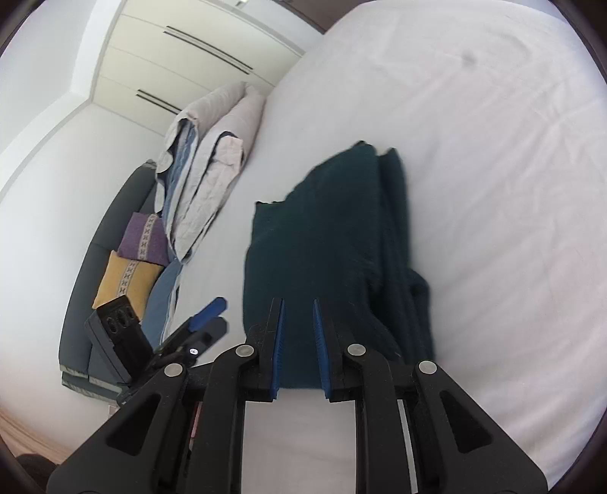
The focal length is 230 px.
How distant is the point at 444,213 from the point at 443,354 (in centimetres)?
9.8

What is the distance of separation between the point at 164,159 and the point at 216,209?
0.381 m

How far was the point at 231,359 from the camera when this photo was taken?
72 mm

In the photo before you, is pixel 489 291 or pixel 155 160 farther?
pixel 155 160

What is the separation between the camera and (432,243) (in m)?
0.150

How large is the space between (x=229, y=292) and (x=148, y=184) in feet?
5.874

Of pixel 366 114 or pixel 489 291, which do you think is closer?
pixel 489 291

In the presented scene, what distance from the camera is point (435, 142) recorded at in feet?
0.564

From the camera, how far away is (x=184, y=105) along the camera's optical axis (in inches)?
73.47

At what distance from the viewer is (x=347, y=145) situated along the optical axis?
0.962ft

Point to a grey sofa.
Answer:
(87,296)

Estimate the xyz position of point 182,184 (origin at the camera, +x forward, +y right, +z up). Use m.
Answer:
(0.843, -0.453, 0.246)

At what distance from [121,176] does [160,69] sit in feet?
3.585

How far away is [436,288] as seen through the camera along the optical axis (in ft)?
0.445

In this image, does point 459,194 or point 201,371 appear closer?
point 201,371

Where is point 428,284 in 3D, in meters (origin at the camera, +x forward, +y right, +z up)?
(0.141, 0.089, -0.025)

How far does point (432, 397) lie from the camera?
51 mm

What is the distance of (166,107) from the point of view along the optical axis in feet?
6.057

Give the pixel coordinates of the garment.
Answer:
[326,236]
